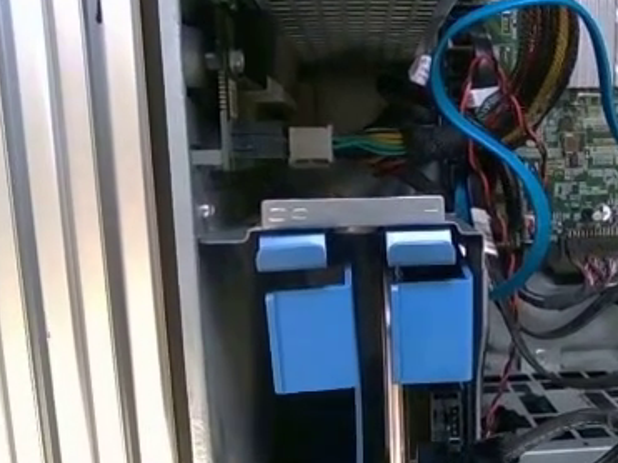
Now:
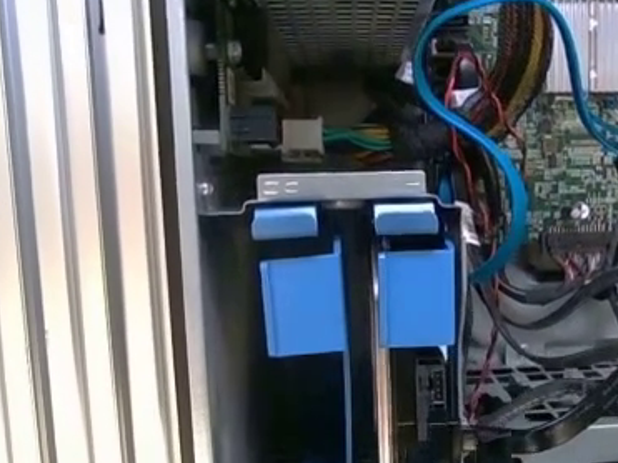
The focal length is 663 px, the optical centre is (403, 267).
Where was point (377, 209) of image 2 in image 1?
[390, 237]
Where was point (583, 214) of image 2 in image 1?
[605, 216]
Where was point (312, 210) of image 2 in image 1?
[321, 238]
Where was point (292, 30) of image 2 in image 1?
[299, 30]
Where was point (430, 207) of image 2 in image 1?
[447, 235]
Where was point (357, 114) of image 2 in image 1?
[368, 110]
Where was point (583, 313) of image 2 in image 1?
[603, 319]
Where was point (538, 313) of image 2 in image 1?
[557, 321]
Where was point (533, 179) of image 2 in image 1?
[553, 179]
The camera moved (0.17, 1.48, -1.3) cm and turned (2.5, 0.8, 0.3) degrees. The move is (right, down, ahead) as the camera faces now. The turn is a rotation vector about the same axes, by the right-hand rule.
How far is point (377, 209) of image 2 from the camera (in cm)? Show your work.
In image 1: (390, 237)
Lens distortion: small
Without the rotation = (390, 237) rotated by (-2.5, -0.8, -0.3) degrees = (381, 266)
Parallax in y = 266 - 209 = 57 px
Pixels from centre = 266 - 267 = -1 px
Depth = (focal length * move down - pixels from centre * move ahead) / parallax = (663 * 1.48 - (-1) * (-1.3)) / 57 = (981.24 - 1.3) / 57 = 979.94 / 57 = 17.2 cm
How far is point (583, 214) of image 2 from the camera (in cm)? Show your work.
In image 1: (605, 216)
Lens distortion: small
Without the rotation = (605, 216) rotated by (-2.5, -0.8, -0.3) degrees = (594, 244)
Parallax in y = 244 - 214 = 30 px
Pixels from centre = 244 - 267 = -23 px
Depth = (focal length * move down - pixels from centre * move ahead) / parallax = (663 * 1.48 - (-23) * (-1.3)) / 30 = (981.24 - 29.9) / 30 = 951.34 / 30 = 31.7 cm
